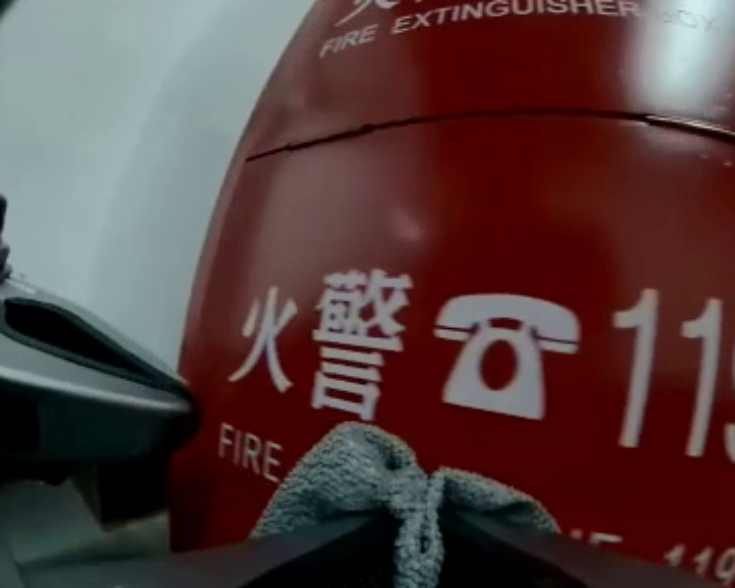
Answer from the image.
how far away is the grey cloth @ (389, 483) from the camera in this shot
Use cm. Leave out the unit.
9.3
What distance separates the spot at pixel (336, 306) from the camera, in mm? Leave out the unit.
130
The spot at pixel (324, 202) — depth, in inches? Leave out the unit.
5.9
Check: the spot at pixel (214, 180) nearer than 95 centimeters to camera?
yes
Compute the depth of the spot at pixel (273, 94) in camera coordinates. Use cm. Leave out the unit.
20.5
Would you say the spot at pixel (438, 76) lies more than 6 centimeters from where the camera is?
yes
